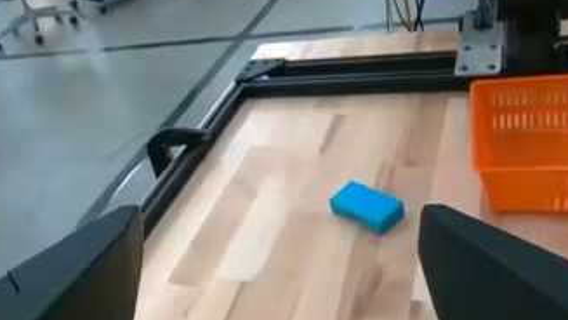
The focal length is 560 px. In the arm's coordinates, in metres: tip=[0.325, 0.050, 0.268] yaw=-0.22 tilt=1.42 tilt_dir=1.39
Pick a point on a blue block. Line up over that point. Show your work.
Blue block: pixel (365, 206)
Spot straight below the gripper: below the image
Offset right in the image ≈ 0.044 m
Offset up in the image ≈ 0.337 m
Image right, in the arm's axes = (cos(yaw), sin(yaw)) = (cos(-0.22), sin(-0.22)) = (0.976, -0.218)
Image up, in the arm's axes = (-sin(yaw), cos(yaw)) = (0.218, 0.976)
Move = offset right × image right + offset up × image up = 0.044 × (0.976, -0.218) + 0.337 × (0.218, 0.976) = (0.116, 0.319) m
New position = tip + move = (0.325, 0.050) + (0.116, 0.319) = (0.441, 0.369) m
Distance to move = √(0.116² + 0.319²) = 0.339 m
Already lined up (within 0.02 m)? 0.339 ≥ 0.02, so no
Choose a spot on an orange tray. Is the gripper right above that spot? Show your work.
Orange tray: pixel (567, 185)
Spot straight below the gripper: below the image
Offset right in the image ≈ 0.198 m
Offset up in the image ≈ 0.282 m
Image right, in the arm's axes = (cos(yaw), sin(yaw)) = (cos(-0.22), sin(-0.22)) = (0.976, -0.218)
Image up, in the arm's axes = (-sin(yaw), cos(yaw)) = (0.218, 0.976)
Move = offset right × image right + offset up × image up = 0.198 × (0.976, -0.218) + 0.282 × (0.218, 0.976) = (0.255, 0.232) m
New position = tip + move = (0.325, 0.050) + (0.255, 0.232) = (0.580, 0.282) m
Distance to move = √(0.255² + 0.232²) = 0.345 m
Lined up (within 0.02 m)? 0.345 ≥ 0.02, so no
